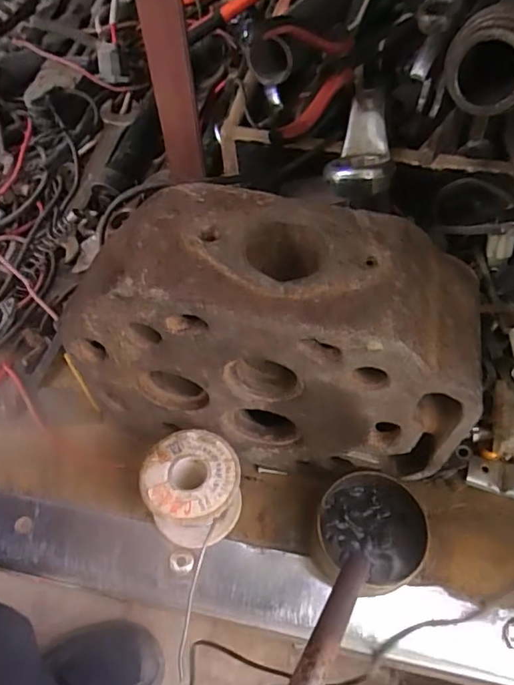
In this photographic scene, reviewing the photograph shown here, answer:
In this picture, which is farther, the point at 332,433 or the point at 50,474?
the point at 50,474

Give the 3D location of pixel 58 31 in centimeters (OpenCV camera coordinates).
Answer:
(-20.2, -31.5, 54.4)

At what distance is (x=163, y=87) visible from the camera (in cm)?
28.6

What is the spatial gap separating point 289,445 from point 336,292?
12.2 centimetres

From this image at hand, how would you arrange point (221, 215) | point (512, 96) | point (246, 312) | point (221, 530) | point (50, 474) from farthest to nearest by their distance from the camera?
point (50, 474) → point (221, 530) → point (512, 96) → point (221, 215) → point (246, 312)

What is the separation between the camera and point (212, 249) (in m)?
0.227

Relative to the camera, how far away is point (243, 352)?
0.226m

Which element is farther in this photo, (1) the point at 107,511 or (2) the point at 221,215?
(1) the point at 107,511

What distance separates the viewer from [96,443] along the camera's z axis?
1.134 ft

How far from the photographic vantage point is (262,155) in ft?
1.204

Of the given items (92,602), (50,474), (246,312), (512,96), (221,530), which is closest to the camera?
(246,312)

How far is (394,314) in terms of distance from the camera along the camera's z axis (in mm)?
207

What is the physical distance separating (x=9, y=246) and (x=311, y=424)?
0.297 m

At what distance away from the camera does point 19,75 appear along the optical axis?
0.521 meters

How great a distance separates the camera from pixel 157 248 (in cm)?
23.0

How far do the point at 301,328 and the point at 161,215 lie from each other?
91 mm

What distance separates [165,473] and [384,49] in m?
0.333

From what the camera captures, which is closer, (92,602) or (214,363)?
(214,363)

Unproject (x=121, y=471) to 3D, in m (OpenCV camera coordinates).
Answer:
(-0.088, 0.087, 0.330)

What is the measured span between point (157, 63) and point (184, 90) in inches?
0.71

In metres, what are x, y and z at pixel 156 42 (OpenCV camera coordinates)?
(-0.050, -0.151, 0.267)

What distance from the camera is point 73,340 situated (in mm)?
250

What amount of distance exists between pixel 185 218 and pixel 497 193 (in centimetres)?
22.0
